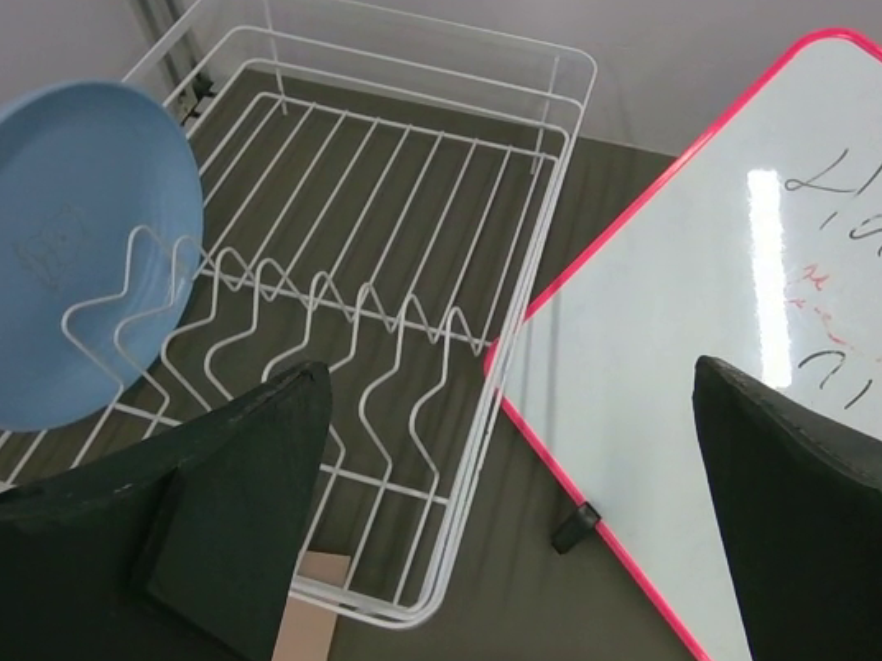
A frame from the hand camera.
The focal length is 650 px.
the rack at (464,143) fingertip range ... 0.442 m
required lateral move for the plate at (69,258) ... Left
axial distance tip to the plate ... 0.168 m
